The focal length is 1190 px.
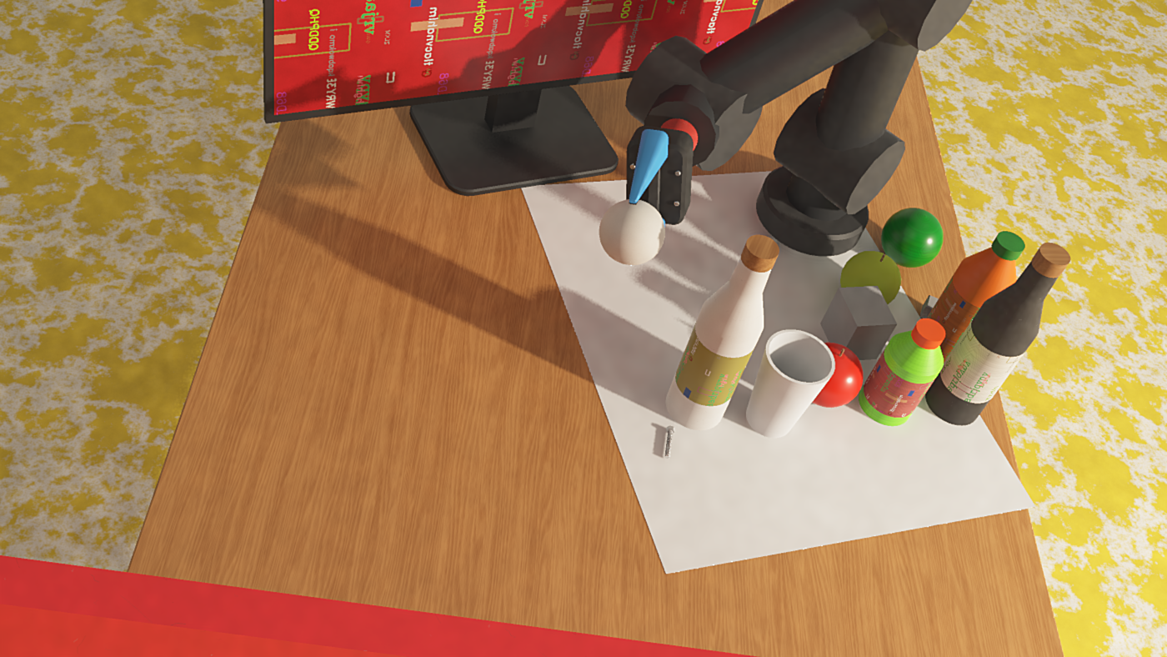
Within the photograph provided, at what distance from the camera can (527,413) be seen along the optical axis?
1162 mm

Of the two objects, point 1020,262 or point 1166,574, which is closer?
point 1166,574

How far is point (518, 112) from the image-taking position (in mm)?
1407

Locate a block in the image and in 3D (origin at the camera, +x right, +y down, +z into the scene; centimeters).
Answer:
[859, 321], at (29.1, -0.7, 125.1)

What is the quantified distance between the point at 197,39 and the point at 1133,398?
1.989 m

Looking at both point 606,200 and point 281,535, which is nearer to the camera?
point 281,535

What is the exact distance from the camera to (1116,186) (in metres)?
2.726

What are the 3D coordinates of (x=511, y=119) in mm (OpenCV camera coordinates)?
(-86, -248, 1412)

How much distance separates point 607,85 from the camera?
1.536 meters

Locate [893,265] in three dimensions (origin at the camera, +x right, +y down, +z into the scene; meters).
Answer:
(0.344, -0.070, 1.319)

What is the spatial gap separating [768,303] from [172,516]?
0.666 m

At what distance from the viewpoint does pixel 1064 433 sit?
7.144 ft

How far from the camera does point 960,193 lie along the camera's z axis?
8.508ft

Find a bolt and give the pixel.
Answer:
(668, 442)

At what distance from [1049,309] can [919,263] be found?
1158mm

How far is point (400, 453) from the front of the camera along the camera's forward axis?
1102 mm

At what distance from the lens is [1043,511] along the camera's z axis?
2.044m

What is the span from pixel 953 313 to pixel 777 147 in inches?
10.76

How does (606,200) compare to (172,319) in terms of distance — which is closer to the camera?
(606,200)
